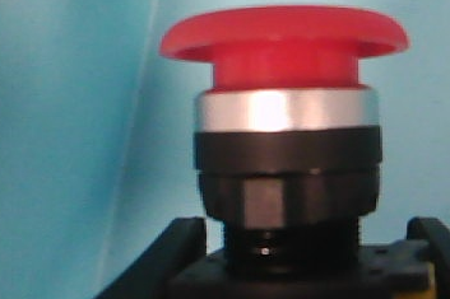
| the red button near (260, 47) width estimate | 1.2 centimeters |
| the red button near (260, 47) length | 4.0 centimeters |
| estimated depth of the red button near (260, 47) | 9.5 centimeters |
